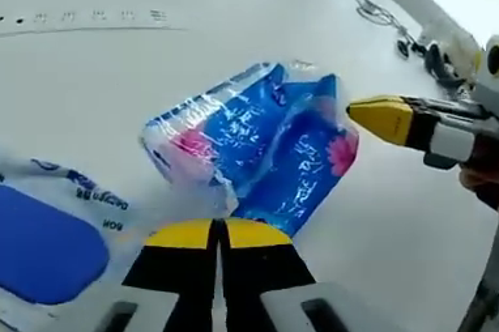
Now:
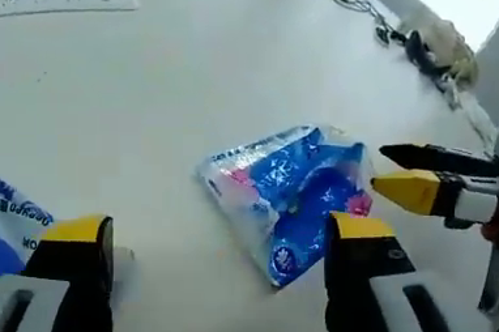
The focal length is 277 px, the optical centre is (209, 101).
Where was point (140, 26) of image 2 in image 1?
[187, 45]
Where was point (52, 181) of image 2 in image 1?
[125, 175]
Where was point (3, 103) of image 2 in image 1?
[76, 111]
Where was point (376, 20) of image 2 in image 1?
[399, 32]
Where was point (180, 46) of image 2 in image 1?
[223, 64]
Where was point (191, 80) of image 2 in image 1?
hidden
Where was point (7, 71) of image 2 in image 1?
[76, 82]
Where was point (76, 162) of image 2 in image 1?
[144, 161]
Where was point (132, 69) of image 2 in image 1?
[184, 85]
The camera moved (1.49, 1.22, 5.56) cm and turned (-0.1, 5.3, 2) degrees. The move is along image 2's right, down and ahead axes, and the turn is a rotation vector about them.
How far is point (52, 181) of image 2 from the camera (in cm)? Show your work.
In image 1: (125, 175)
Lens distortion: too large to triangulate
Estimated depth ≈ 15.4 cm
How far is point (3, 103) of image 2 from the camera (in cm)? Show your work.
In image 1: (76, 111)
Lens distortion: too large to triangulate
Estimated depth ≈ 17.4 cm
